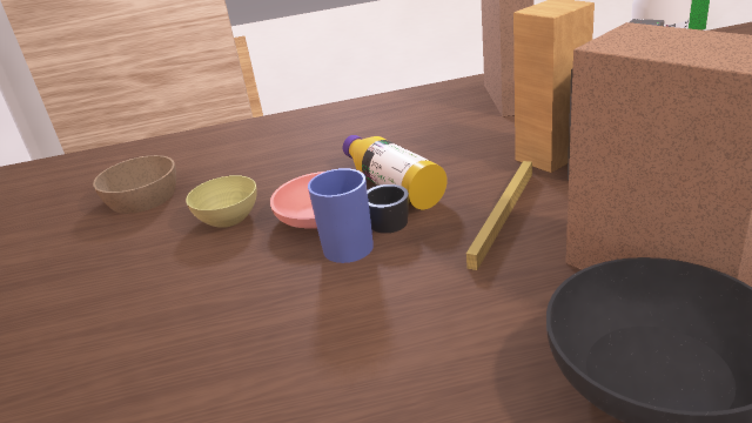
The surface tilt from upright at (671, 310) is 46°.
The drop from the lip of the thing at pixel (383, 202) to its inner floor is 3.2 centimeters.
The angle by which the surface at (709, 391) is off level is 0°.
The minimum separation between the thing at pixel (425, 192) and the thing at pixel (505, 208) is 6.7 centimeters.
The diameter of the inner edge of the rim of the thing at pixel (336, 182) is 5.4 centimeters.
